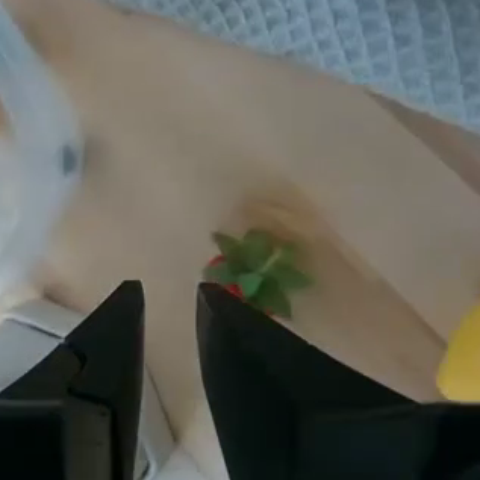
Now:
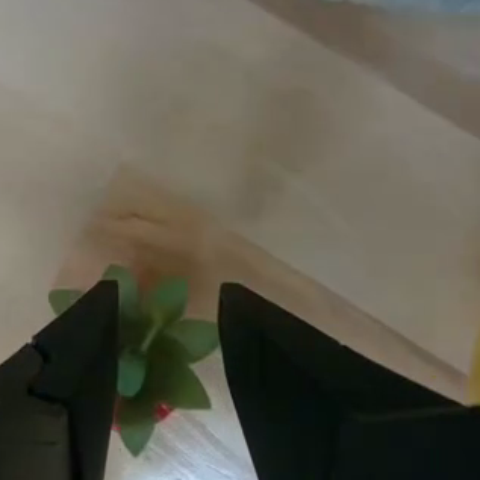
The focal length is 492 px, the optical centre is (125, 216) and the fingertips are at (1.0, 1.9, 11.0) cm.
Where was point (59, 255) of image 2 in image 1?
[218, 219]
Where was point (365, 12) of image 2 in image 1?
[437, 124]
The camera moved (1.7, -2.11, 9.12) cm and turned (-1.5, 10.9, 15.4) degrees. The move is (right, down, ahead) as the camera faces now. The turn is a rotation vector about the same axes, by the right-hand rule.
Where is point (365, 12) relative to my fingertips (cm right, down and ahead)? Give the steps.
Match in image 1: (437, 124)
Lens distortion: small
Corrected for the turn = (437, 124) rotated by (1.5, -10.9, -15.4) degrees = (288, 58)
Disparity in x = 288 - 365 = -77 px
Pixels from centre = 288 - 125 = 163 px
Depth = (focal length × move right - pixels from centre × move ahead) / disparity = (492 × 1.7 - 163 × 9.12) / (-77) = (836.4 - 1486.56) / (-77) = -650.16 / (-77) = 8.4 cm
Right of the camera = (x - centre x) × depth / focal length = (365 - 125) × 8.4 / 492 = 4.1 cm
Down from the camera = (y - centre y) × depth / focal length = (12 - 216) × 8.4 / 492 = -3.5 cm
Offset = (right, down, depth) - fingertips = (4.1, -3.5, 8.4) - (1.0, 1.9, 11.0) = (3.1, -5.4, -2.6) cm
Would the fingertips close on that exact spot? no
